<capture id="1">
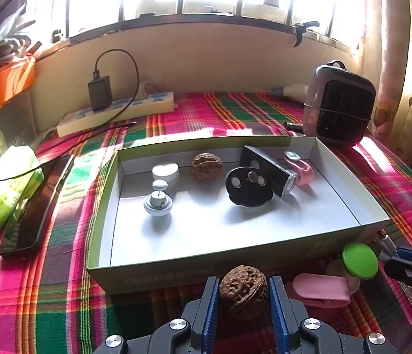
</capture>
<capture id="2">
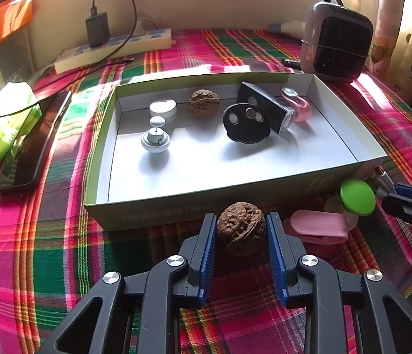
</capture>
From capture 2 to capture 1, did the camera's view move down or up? up
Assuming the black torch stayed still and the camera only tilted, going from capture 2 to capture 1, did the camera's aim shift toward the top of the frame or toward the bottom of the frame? toward the top of the frame
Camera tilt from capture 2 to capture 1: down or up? up
